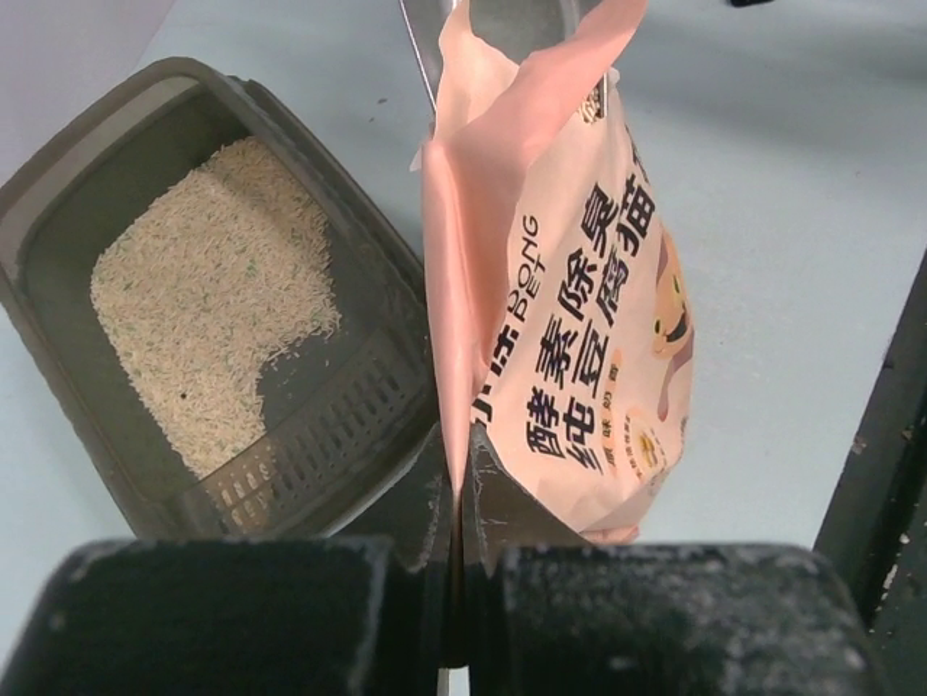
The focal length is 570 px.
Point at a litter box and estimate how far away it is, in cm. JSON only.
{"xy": [352, 398], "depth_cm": 35.8}
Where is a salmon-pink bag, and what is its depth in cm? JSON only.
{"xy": [561, 319], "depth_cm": 19.4}
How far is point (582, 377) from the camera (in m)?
0.21
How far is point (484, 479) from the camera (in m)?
0.10
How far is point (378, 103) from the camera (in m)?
0.49
